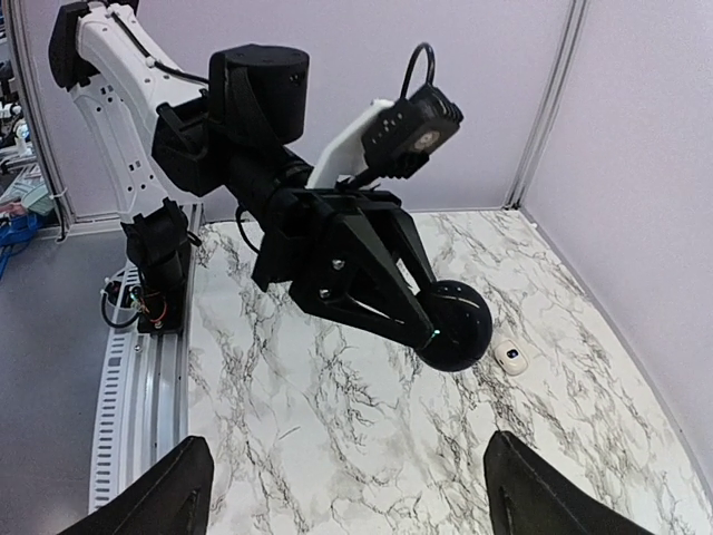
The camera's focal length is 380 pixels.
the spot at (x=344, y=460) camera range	39.9cm.
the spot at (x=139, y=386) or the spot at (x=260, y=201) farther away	The spot at (x=139, y=386).
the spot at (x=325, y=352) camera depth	50.9cm.
